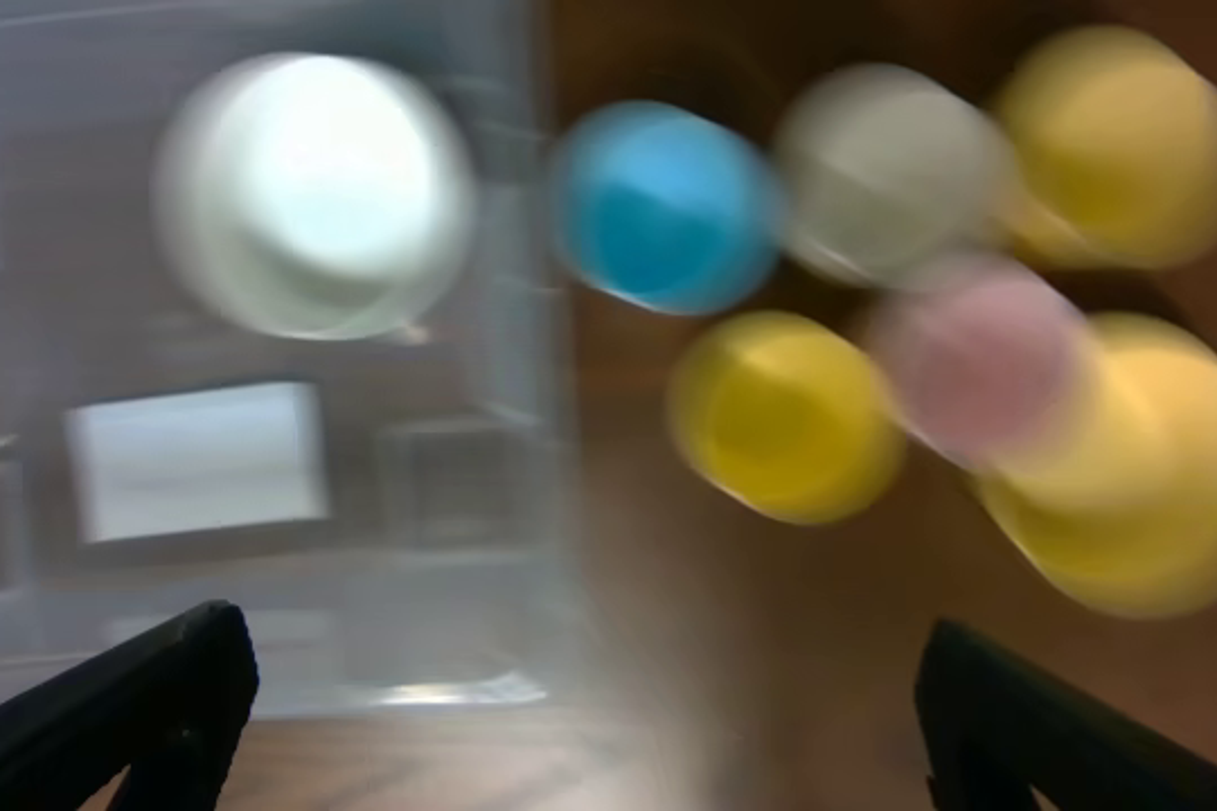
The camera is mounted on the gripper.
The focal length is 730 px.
the light blue cup at (x=668, y=199) width:
8.8 centimeters
camera-to-yellow cup at (x=785, y=431) distance:
29.7 centimeters
the light blue cup at (x=668, y=199) camera distance:
29.4 centimeters
